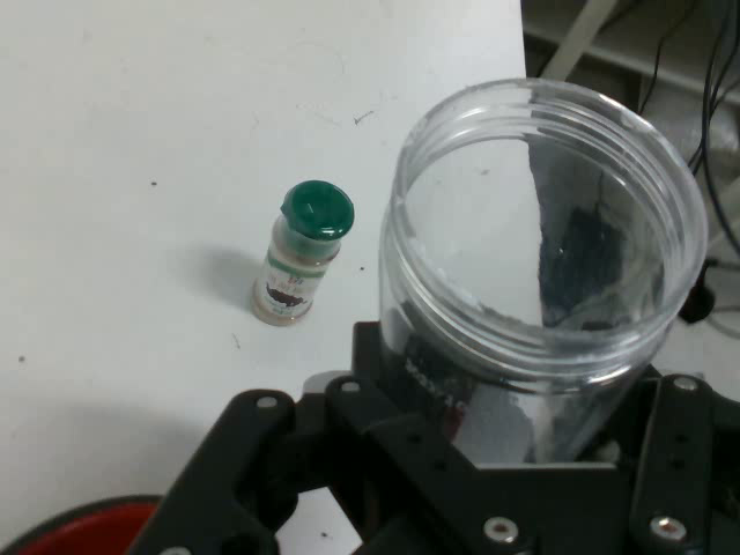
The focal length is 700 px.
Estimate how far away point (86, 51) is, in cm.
49.4
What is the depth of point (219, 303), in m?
0.426
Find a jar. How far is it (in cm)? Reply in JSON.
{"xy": [317, 216], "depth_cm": 35.1}
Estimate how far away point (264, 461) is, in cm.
12.9
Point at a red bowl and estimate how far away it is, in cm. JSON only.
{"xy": [104, 526], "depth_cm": 29.7}
